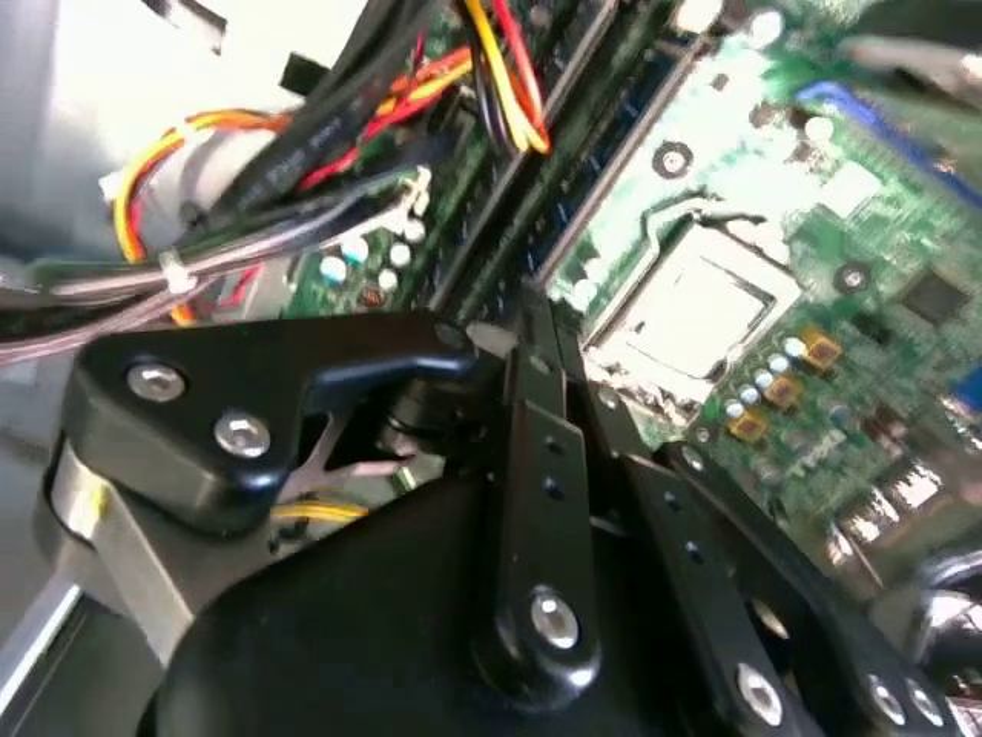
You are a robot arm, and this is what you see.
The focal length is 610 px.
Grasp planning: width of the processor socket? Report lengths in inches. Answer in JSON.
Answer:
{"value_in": 2.4}
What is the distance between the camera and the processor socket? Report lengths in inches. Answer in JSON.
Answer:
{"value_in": 7.7}
